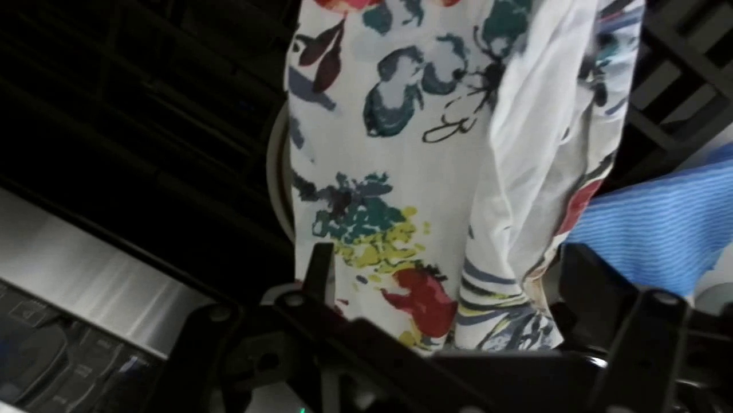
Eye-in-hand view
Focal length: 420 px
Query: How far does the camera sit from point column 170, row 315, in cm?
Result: 34.7
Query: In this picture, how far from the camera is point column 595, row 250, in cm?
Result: 37.8
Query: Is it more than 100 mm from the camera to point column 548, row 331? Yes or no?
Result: yes
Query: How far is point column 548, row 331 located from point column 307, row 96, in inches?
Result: 7.4
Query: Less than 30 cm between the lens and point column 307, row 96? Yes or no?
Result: yes
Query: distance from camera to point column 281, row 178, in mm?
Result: 288
